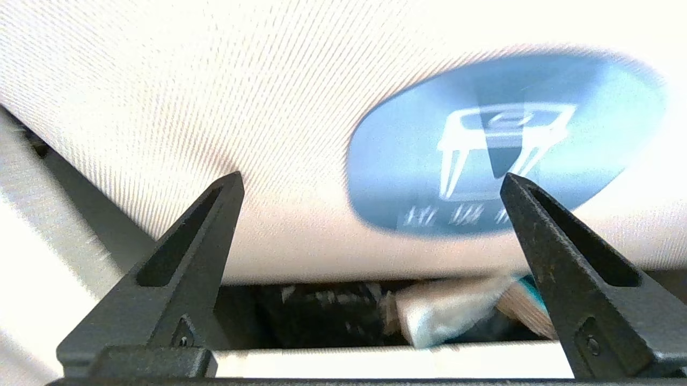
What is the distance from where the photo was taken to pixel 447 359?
0.536ft

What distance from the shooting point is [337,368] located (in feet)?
0.553

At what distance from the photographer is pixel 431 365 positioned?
163 millimetres
